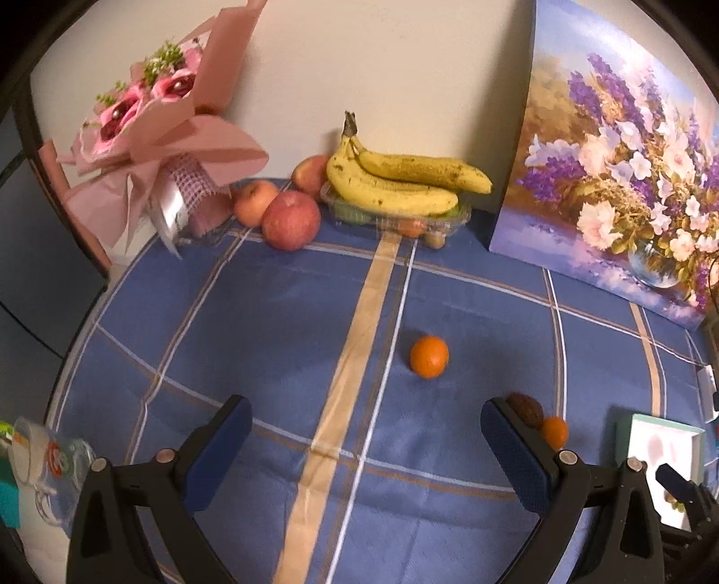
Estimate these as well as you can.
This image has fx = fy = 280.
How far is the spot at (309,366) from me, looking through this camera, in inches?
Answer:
10.1 in
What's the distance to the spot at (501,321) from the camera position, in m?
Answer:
0.283 m
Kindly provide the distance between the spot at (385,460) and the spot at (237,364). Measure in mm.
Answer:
170 mm
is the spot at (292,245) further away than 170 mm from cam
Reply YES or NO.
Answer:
YES
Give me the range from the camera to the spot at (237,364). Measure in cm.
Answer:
25.6 cm
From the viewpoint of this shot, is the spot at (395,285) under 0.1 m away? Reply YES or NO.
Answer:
NO
